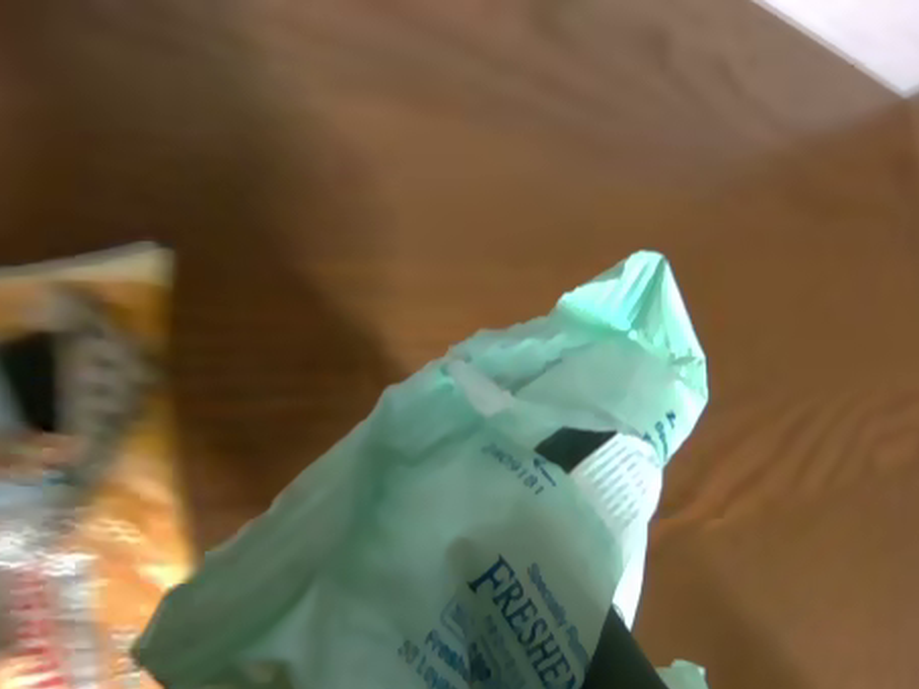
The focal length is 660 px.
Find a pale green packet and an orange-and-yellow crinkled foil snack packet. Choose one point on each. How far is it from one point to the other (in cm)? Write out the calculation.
Pale green packet: at (394, 608), depth: about 6.5 cm
Orange-and-yellow crinkled foil snack packet: at (3, 546), depth: about 12.2 cm
Difference across the image: about 8.0 cm
Depth difference = 12.2 - 6.5 = 5.7 cm
Straight-line distance = sqrt(difference across the image^2 + depth difference^2) = sqrt(8.0^2 + 5.7^2) = 9.8 cm
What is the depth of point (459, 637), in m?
0.06
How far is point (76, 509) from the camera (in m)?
0.13
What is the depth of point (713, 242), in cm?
38.1
